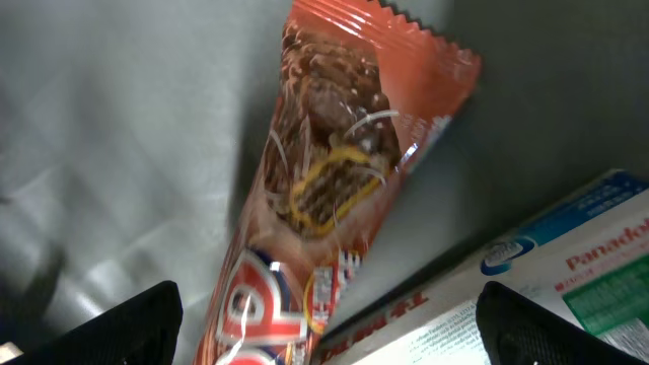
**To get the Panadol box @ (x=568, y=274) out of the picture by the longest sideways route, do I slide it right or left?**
left

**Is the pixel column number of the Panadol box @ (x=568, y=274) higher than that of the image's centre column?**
yes

